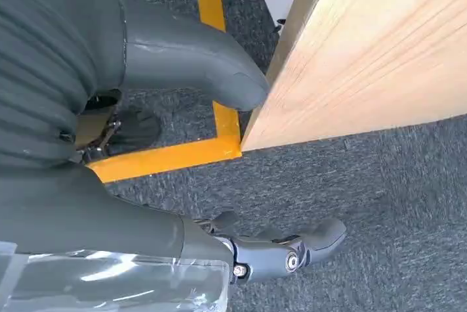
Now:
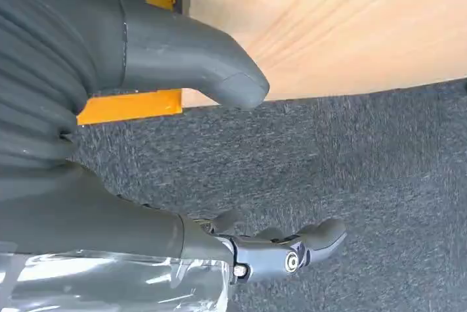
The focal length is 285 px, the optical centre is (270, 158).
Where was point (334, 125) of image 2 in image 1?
[400, 158]
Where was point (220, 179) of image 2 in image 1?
[283, 223]
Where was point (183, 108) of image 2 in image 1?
[243, 152]
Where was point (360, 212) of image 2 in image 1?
[442, 255]
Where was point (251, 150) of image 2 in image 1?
[313, 190]
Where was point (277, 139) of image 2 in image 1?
[339, 177]
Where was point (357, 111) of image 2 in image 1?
[425, 142]
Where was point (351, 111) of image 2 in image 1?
[418, 142]
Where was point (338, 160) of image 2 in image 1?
[409, 196]
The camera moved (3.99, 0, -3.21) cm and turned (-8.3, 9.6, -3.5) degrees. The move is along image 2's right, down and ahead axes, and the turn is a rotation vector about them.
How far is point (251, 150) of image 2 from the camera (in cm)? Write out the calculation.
Same point in image 1: (313, 190)
Lens distortion: small
Corrected for the turn = (313, 190) rotated by (8.3, -9.6, 3.5) degrees = (264, 149)
Parallax in x = 264 - 251 = 13 px
Pixels from centre = 264 - 270 = -6 px
Depth = (focal length · move right - pixels from centre · move ahead) / parallax = (285 · 3.99 - (-6) · (-3.21)) / 13 = (1137.15 - 19.26) / 13 = 1117.89 / 13 = 86.0 cm
